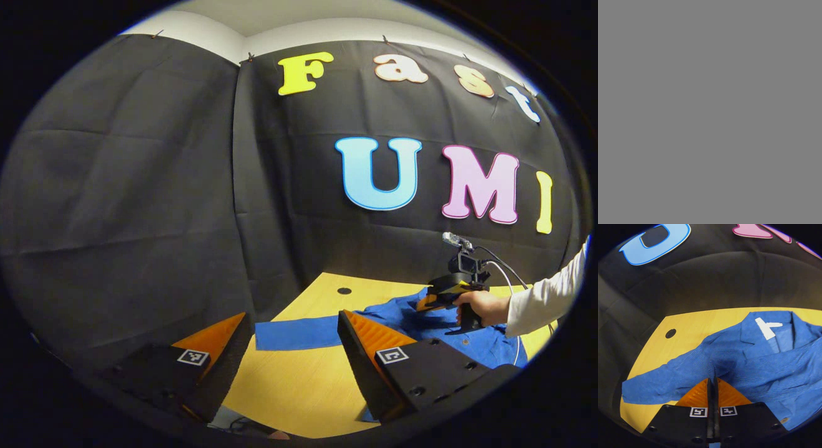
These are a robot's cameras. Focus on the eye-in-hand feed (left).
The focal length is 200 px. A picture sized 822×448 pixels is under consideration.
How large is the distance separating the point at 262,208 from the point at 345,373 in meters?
0.799

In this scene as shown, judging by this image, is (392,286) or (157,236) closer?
(157,236)

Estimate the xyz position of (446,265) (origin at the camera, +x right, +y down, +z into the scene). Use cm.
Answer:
(60.9, 19.1, 64.1)

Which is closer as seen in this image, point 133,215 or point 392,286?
point 133,215

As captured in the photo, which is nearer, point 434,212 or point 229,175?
point 434,212

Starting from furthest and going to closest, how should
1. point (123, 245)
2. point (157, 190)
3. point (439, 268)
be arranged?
point (439, 268), point (157, 190), point (123, 245)

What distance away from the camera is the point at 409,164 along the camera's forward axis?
0.634 m

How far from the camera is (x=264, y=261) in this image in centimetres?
95.1

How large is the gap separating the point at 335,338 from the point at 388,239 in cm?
48.8

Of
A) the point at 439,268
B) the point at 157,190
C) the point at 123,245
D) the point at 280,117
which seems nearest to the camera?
the point at 123,245

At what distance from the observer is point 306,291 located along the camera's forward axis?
2.398 feet

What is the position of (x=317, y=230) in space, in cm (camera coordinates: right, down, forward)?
(8.3, 3.2, 86.8)

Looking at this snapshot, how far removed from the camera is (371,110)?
638 millimetres

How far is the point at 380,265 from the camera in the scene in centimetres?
78.0

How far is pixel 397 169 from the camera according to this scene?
25.97 inches

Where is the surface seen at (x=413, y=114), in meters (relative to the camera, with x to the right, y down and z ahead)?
(0.454, -0.488, 0.574)

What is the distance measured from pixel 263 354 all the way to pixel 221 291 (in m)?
0.486

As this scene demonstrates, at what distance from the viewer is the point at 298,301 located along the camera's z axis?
0.650 m

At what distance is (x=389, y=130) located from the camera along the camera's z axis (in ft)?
2.085

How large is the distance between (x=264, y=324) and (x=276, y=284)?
51.7 centimetres

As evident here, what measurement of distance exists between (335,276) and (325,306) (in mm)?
277

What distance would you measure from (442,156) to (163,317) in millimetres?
1223

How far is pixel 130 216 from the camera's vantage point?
45.2 cm
